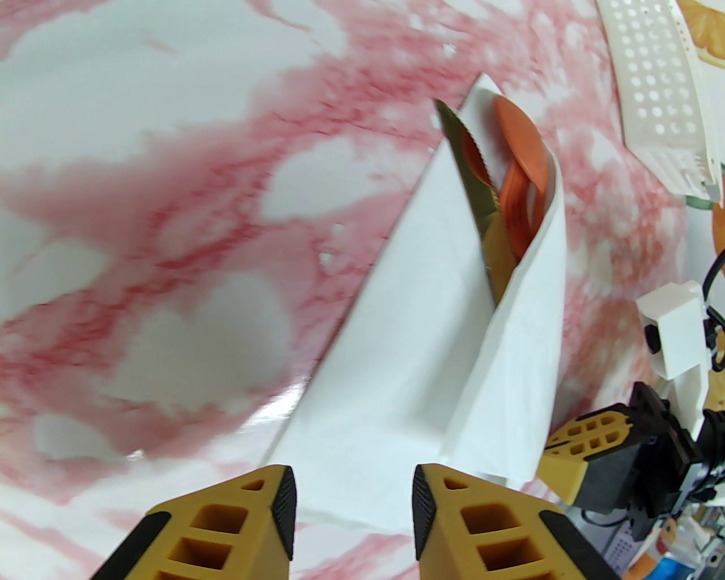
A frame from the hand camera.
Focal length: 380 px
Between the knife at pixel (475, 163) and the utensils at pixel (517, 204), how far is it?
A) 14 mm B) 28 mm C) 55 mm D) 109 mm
B
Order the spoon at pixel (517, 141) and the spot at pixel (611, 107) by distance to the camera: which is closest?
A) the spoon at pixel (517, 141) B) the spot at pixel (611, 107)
A
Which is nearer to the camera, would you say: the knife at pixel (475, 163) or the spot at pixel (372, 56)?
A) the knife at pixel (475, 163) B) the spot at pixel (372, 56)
B
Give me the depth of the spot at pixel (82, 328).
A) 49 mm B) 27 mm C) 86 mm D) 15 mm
C
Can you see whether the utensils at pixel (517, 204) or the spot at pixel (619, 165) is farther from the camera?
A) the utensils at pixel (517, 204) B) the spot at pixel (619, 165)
B
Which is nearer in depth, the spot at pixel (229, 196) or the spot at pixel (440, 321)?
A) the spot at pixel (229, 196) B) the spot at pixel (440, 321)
A
